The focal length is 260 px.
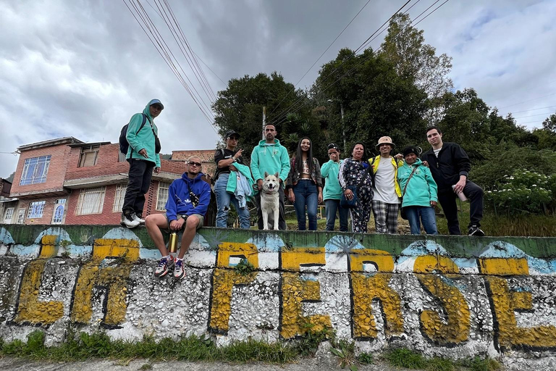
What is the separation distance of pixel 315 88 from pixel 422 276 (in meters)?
22.2

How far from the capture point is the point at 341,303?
9.36 ft

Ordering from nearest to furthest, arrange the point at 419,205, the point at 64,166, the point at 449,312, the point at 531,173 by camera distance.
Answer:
the point at 449,312 → the point at 419,205 → the point at 531,173 → the point at 64,166

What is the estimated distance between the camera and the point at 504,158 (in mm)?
10898

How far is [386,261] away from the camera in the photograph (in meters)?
3.02

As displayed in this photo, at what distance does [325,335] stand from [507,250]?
2278 millimetres

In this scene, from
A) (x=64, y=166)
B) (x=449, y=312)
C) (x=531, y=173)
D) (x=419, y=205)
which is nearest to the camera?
(x=449, y=312)

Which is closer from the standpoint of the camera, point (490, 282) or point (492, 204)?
point (490, 282)

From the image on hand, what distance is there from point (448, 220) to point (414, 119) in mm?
13856

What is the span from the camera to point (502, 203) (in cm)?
871

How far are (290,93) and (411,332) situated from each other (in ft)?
70.8

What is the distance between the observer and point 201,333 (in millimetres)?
2812

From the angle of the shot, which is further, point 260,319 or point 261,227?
point 261,227

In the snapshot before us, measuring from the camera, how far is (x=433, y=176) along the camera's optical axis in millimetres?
3844

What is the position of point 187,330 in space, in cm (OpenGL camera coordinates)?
(-98, -155, -282)

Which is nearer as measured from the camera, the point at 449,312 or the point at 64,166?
the point at 449,312

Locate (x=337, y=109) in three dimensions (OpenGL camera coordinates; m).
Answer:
(4.02, 5.09, -17.69)

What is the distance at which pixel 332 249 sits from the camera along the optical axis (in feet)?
10.2

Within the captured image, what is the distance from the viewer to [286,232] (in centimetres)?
317

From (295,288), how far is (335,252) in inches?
24.4

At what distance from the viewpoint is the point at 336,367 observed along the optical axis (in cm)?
252

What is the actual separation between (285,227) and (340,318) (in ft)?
6.29

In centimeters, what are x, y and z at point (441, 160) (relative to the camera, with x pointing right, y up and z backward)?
(235, 36, -379)
